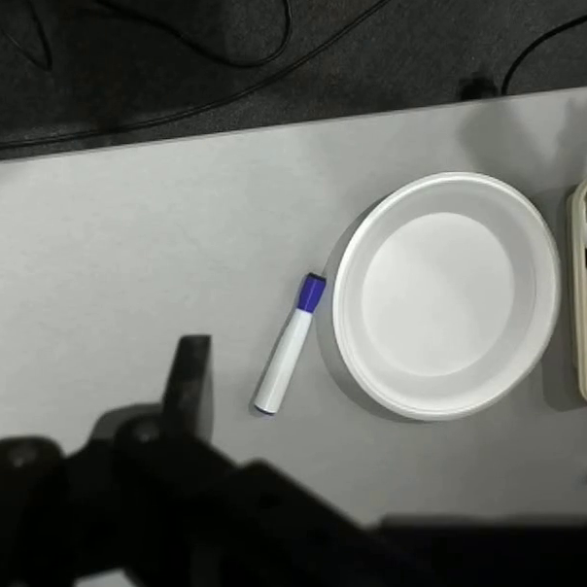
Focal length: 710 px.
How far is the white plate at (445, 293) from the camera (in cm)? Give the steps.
Actual size ~ 22.7 cm
Edge pixels: (441, 419), (447, 173)
Apparent size = sqrt((447 - 441)**2 + (419 - 173)**2) = 246 px
Depth = focal length * actual size / apparent size = 710 * 22.7 / 246 = 65.5 cm
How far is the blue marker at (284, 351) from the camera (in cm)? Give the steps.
Actual size ~ 13.1 cm
Edge pixels: (262, 413), (314, 274)
Apparent size = sqrt((314 - 262)**2 + (413 - 274)**2) = 148 px
Depth = focal length * actual size / apparent size = 710 * 13.1 / 148 = 62.8 cm
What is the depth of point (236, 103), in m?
1.32
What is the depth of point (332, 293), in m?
0.63
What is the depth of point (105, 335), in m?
0.59
